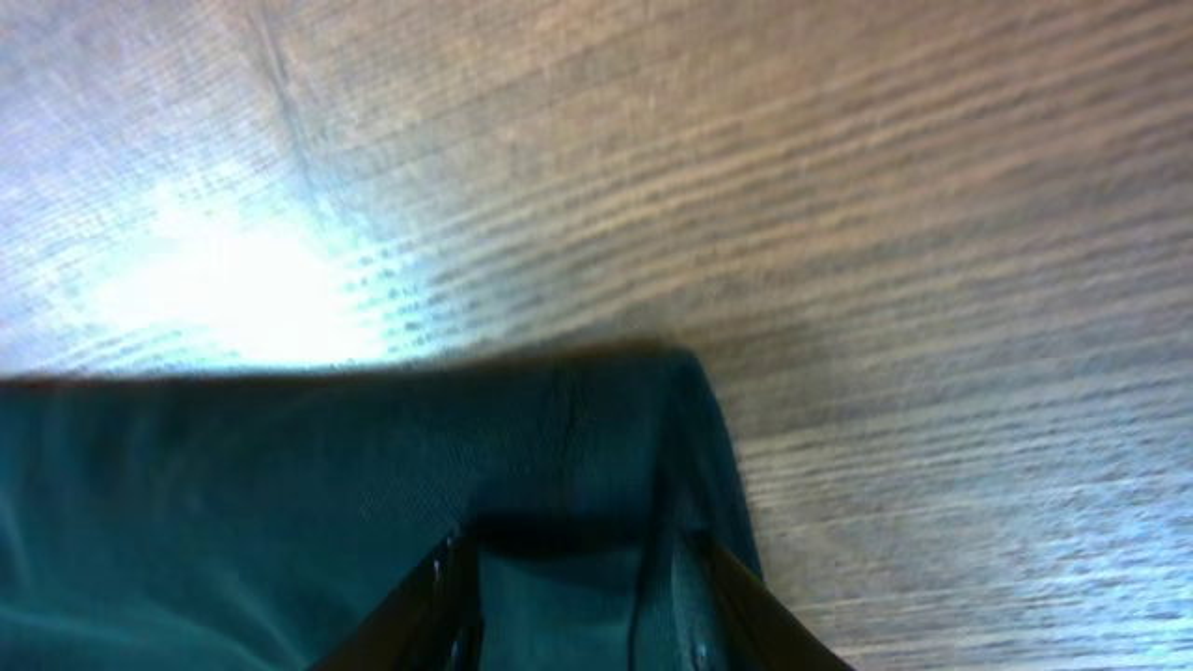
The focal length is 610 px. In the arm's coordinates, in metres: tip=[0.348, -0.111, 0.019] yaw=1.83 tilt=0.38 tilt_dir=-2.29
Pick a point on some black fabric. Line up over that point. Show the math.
Black fabric: at (226, 506)
Spot straight below the gripper: (606, 521)
Offset right in the picture ≈ -0.082 m
Offset up in the picture ≈ -0.006 m, after correcting for the viewing angle (in raw pixels, the point is above the landing spot)
Picture right, in the arm's axes = (cos(yaw), sin(yaw)) = (cos(1.83), sin(1.83)) = (-0.256, 0.967)
Picture up, in the arm's axes = (-sin(yaw), cos(yaw)) = (-0.967, -0.256)
Move = offset right * picture right + offset up * picture up = -0.082 * (-0.256, 0.967) + (-0.006) * (-0.967, -0.256) = (0.027, -0.078) m
Target = tip + move = (0.348, -0.111) + (0.027, -0.078) = (0.375, -0.189) m
Length of the move = sqrt(0.027^2 + (-0.078)^2) = 0.083 m
Already lined up (within 0.02 m)? 0.083 >= 0.02, so no
